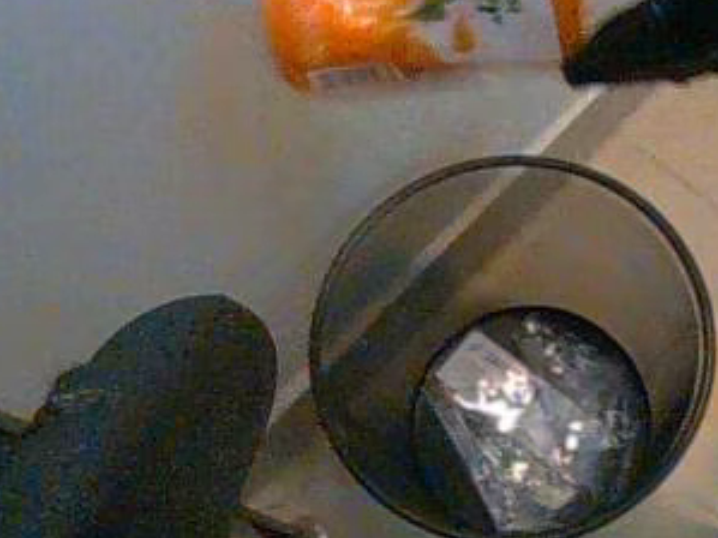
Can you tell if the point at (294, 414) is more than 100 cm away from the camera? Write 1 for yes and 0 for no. 0
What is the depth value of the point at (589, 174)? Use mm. I'd estimate 701 mm.
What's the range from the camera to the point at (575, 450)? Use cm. I'd say 77.7 cm.
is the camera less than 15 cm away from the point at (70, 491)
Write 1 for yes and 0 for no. 1
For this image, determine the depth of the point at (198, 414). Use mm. 87 mm.
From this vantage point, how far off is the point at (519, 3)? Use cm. Roughly 25.7 cm from the viewpoint.
